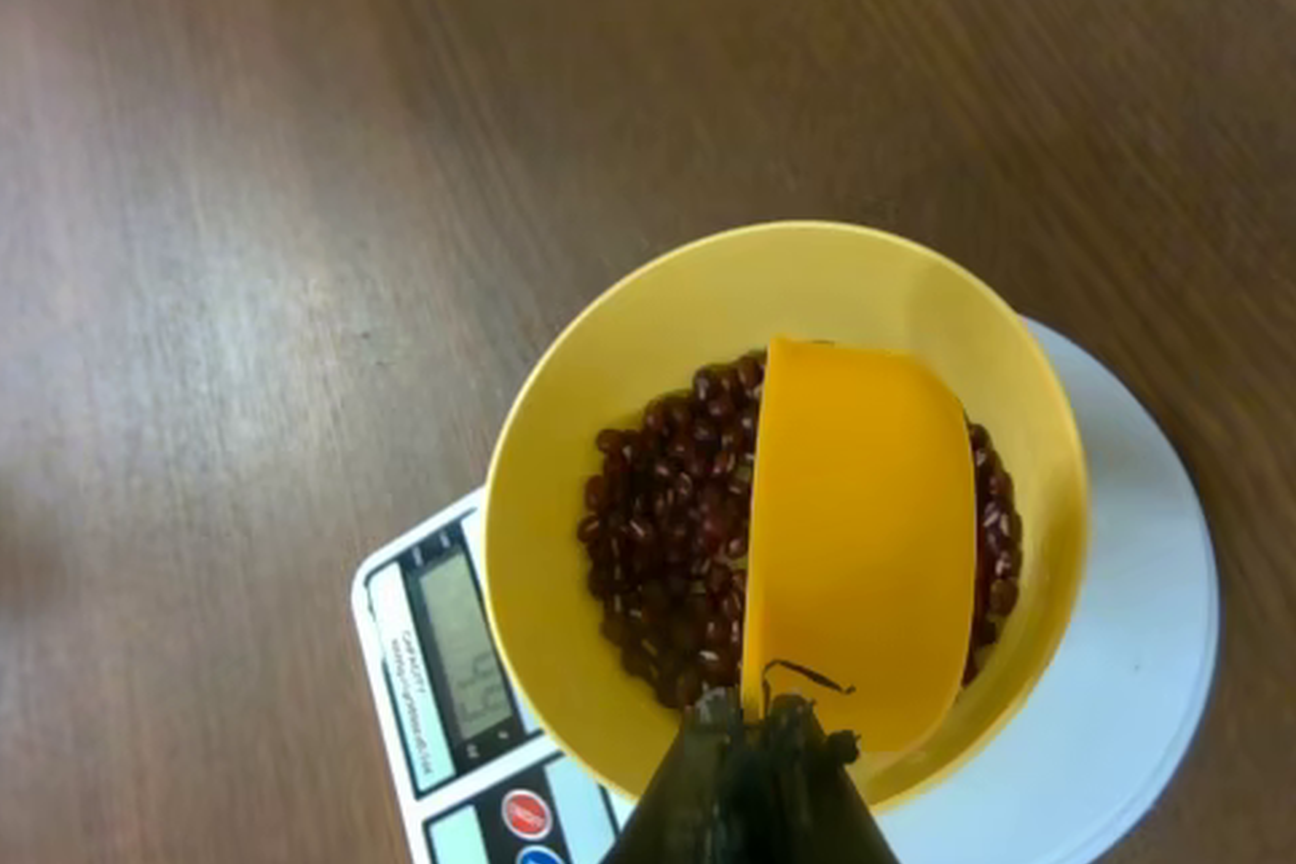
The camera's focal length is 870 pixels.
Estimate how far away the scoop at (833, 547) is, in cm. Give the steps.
Physical span ≈ 3.0 cm
Opposite edges: (748, 540), (976, 559)
Apparent span = sqrt((976 - 748)^2 + (559 - 540)^2) = 229 px
Distance = focal length * physical span / apparent span = 870 * 3.0 / 229 = 11.4 cm
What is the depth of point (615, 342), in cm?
19.8
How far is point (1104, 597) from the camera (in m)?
0.187
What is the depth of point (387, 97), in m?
0.351
